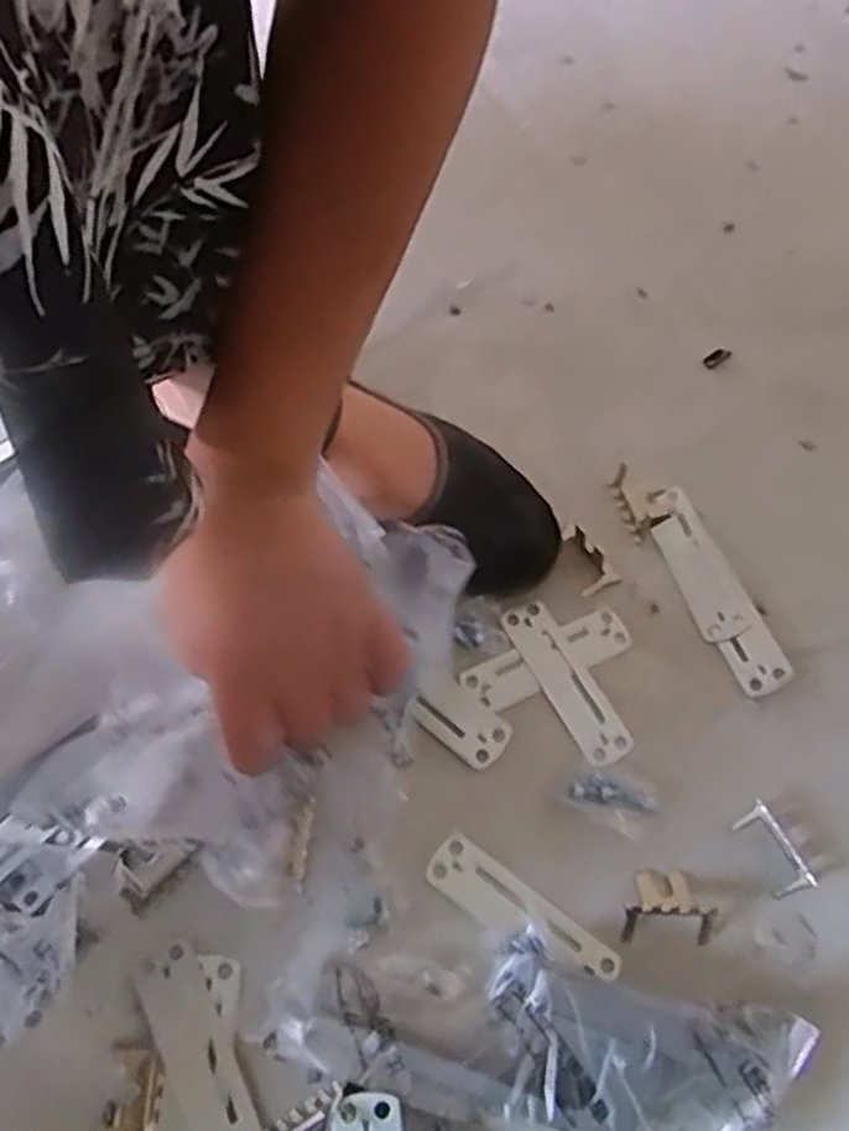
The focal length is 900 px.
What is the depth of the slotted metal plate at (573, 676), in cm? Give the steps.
Edge pixels: (519, 606), (617, 762)
Physical span ≈ 9.6 cm
Apparent span = √((617 − 519)² + (762 − 606)²) = 184 px
Depth = focal length × physical span ÷ apparent span = 900 × 9.6 ÷ 184 = 47.0 cm
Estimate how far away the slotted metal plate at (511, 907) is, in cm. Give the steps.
Edge pixels: (436, 850), (612, 981)
Physical span ≈ 10.0 cm
Apparent span = √((612 − 436)² + (981 − 850)²) = 219 px
Depth = focal length × physical span ÷ apparent span = 900 × 10.0 ÷ 219 = 41.1 cm
